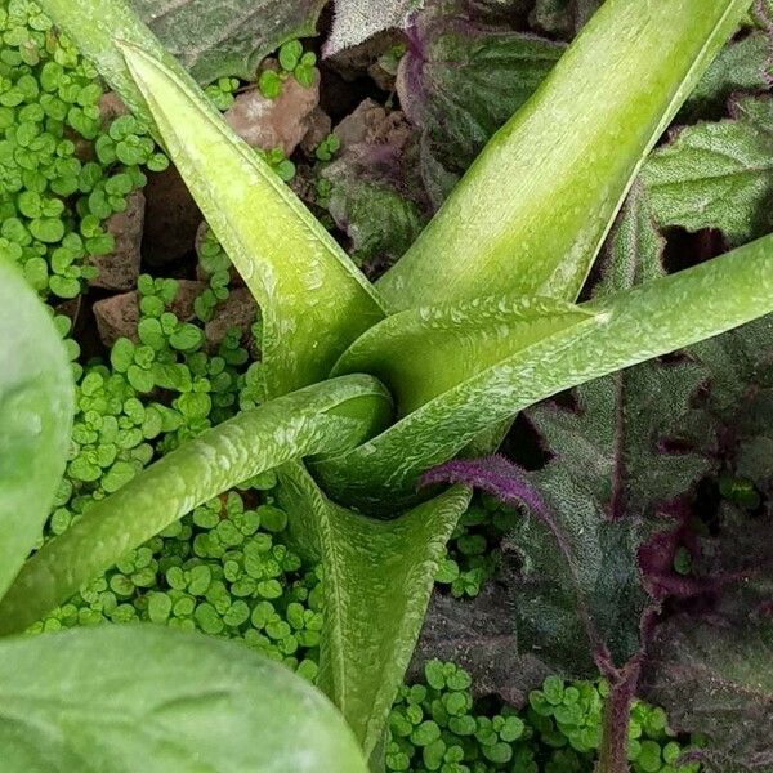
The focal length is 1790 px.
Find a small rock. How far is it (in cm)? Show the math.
Position in the image: (128, 312)
Edge pixels: (97, 325), (205, 287)
Span in the image = √((205 − 97)² + (325 − 287)²) = 114 px
True span ≈ 2.5 cm
Depth = focal length × true span / span in the image = 1790 × 2.5 / 114 = 39.3 cm
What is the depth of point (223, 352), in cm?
38.9
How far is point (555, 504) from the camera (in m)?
0.34
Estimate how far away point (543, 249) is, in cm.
32.4
